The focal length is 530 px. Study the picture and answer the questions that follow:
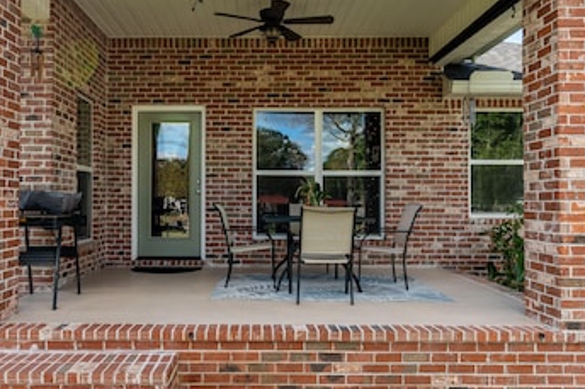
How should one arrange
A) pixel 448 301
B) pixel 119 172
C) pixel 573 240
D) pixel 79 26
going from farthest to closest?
pixel 119 172
pixel 79 26
pixel 448 301
pixel 573 240

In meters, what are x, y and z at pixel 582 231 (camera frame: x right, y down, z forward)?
(1.81, 0.23, 3.49)

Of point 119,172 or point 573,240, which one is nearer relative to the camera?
point 573,240

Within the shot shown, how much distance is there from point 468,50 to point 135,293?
4.40 m

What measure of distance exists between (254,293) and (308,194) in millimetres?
1117

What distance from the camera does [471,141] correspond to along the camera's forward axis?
6.89 metres

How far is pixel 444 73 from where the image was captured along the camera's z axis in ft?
21.3

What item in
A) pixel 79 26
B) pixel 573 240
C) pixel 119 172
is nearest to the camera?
pixel 573 240

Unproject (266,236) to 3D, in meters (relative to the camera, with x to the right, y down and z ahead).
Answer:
(-0.34, 0.52, 6.53)

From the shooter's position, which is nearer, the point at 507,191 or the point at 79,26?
the point at 79,26

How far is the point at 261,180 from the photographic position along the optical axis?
6.68 metres

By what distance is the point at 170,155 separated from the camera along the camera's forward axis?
6.52 meters

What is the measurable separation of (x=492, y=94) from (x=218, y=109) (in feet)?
11.0

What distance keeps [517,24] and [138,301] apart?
4272 mm

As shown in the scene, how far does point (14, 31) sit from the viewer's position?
353 centimetres

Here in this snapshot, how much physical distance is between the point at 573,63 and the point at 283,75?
3641 mm

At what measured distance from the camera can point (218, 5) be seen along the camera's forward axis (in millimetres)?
5394

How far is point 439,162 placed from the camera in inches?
266

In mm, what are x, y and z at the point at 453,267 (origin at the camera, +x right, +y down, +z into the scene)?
(1954, 892, 6702)

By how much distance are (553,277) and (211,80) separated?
441 centimetres

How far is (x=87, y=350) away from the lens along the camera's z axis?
10.6 ft

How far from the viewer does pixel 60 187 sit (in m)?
4.75
